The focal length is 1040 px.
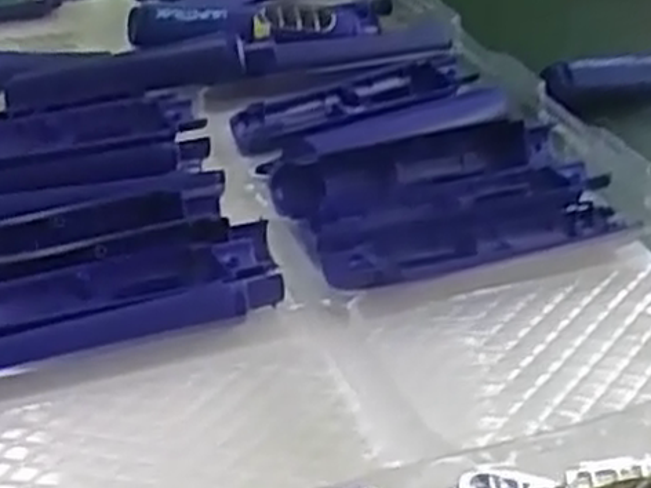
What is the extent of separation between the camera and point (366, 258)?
20.65 inches

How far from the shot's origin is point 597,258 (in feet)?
1.837

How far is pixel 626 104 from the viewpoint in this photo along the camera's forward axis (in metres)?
0.724

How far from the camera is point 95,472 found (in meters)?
0.420

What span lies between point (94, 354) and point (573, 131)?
0.338 m

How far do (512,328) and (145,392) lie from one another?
17.5 centimetres

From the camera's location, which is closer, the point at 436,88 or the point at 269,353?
the point at 269,353

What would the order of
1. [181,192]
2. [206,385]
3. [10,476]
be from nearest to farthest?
[10,476], [206,385], [181,192]

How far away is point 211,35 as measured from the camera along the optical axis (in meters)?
0.641

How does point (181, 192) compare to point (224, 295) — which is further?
point (181, 192)

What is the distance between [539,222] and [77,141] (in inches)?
9.94

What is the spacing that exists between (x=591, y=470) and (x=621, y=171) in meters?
0.241

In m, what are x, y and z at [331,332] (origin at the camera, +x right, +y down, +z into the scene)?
(0.002, 0.042, 0.493)

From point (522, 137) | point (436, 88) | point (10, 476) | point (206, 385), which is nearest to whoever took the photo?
point (10, 476)

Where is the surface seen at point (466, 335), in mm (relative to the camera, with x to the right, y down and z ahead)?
(65, 42, 500)

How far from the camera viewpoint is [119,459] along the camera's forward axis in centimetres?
42.6

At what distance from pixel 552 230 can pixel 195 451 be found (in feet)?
0.762

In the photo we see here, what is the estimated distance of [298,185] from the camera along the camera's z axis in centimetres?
55.3

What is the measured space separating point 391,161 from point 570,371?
154mm

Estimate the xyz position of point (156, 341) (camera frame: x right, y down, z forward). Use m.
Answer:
(-0.076, 0.044, 0.465)

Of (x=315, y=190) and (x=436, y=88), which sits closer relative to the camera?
(x=315, y=190)

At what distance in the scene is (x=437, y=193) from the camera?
1.900 feet

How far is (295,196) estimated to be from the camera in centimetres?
55.2
